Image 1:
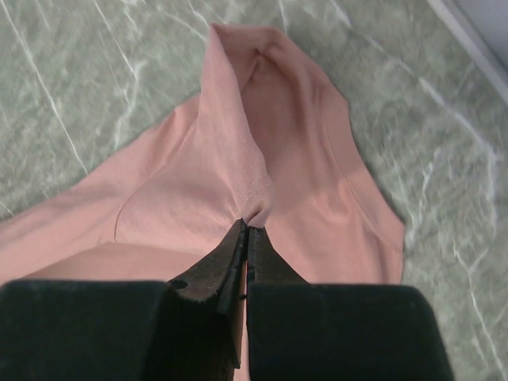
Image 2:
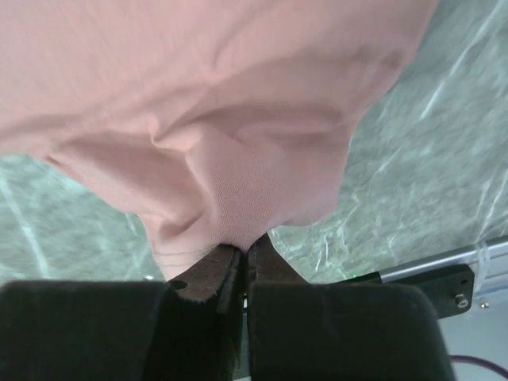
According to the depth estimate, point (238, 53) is 7 inches from the camera.
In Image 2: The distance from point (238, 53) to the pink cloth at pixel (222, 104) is 1 inch.
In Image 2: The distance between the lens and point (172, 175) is 7 inches.
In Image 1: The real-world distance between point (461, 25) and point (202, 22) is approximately 9 inches.
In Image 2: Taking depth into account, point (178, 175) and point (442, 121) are 7 inches apart.
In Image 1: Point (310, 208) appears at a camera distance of 13 inches.
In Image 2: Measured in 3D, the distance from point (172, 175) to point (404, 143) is 6 inches.
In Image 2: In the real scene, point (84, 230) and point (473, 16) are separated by 11 inches, point to point.
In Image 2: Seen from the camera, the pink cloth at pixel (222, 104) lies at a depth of 7 inches.
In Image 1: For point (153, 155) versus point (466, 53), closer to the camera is point (466, 53).
